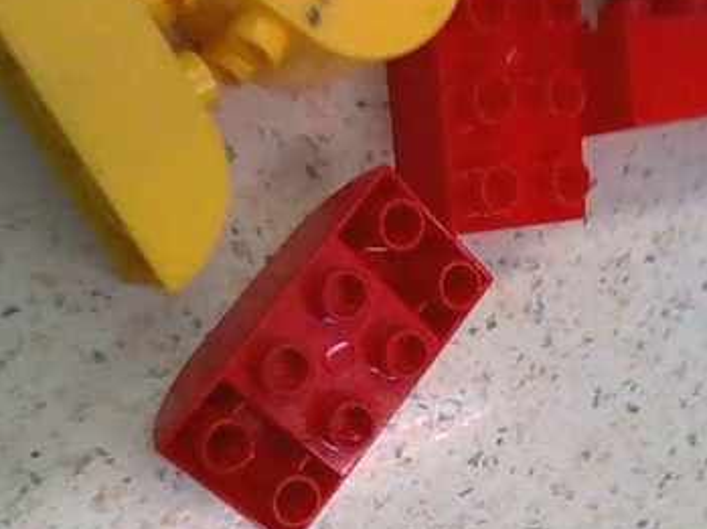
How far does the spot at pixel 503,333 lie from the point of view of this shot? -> roughly 0.176 m
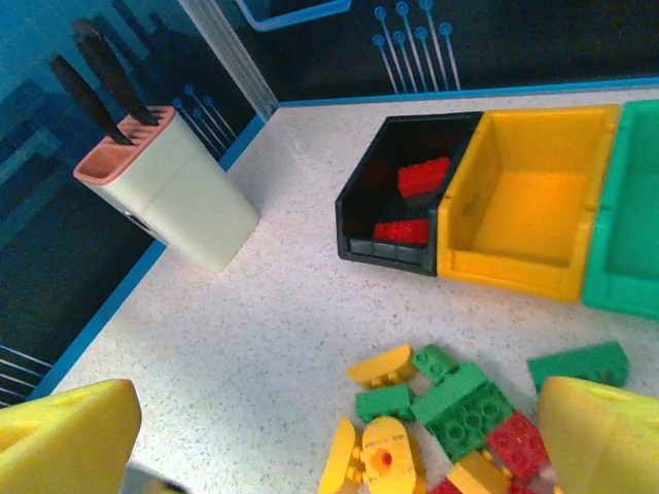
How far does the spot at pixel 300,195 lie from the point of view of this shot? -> roughly 0.615 m
